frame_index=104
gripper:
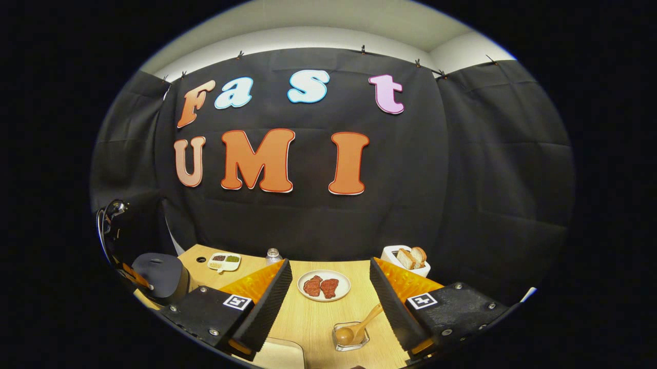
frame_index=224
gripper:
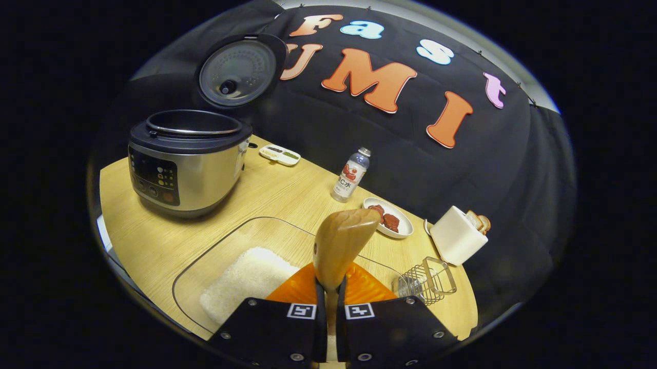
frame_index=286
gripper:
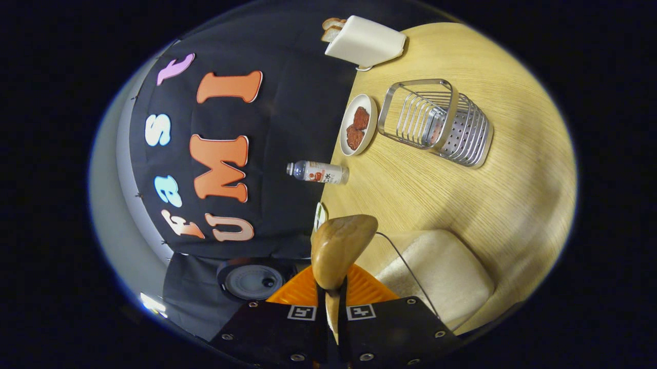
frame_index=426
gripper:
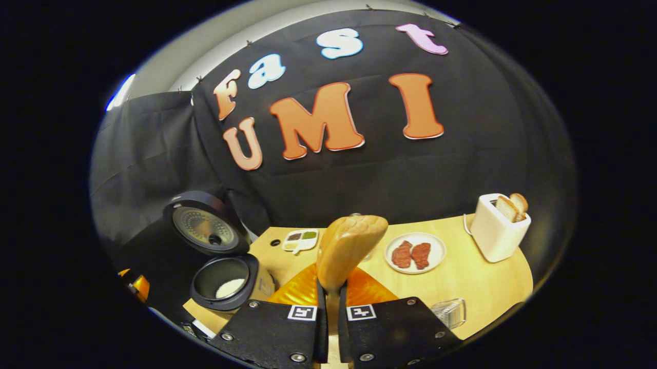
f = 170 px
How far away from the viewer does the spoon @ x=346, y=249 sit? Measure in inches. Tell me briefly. 3 in from the camera.
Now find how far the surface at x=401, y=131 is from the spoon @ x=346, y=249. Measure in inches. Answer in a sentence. The distance is about 23 in.
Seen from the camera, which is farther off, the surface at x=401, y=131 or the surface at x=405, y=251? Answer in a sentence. It's the surface at x=401, y=131.
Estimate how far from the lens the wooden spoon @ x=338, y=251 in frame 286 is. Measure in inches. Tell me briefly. About 3 in.
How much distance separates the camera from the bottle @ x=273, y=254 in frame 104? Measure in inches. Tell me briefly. Maybe 18 in.
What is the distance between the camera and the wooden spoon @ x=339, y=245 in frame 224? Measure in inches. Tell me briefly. Around 3 in.
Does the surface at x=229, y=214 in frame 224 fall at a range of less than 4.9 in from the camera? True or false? False.
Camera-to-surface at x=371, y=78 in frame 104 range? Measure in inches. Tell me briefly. 25 in, roughly.
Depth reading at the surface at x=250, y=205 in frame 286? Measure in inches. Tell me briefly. Around 30 in.
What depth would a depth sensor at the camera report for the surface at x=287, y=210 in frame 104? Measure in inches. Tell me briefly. Depth: 28 in.
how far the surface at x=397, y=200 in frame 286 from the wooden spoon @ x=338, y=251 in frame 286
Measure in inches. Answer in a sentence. I get 9 in.
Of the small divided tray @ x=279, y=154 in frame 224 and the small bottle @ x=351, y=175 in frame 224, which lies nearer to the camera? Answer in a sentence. It looks like the small bottle is nearer.
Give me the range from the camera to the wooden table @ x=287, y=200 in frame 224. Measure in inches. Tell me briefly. Looks like 16 in.
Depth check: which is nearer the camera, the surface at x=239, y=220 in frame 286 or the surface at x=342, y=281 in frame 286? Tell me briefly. Should be the surface at x=342, y=281 in frame 286.
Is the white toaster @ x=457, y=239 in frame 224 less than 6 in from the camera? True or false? False.
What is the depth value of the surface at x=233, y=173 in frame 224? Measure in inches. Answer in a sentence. I'd estimate 10 in.
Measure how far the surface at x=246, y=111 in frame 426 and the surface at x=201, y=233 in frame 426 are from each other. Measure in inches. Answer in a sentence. My estimate is 26 in.
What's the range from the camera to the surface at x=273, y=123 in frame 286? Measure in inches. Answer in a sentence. It's roughly 23 in from the lens.
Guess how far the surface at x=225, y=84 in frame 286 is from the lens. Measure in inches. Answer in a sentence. It's 17 in away.
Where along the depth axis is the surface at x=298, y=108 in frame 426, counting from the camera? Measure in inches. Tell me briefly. Maybe 23 in.
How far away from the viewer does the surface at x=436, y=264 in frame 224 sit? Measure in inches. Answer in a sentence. It's about 14 in away.
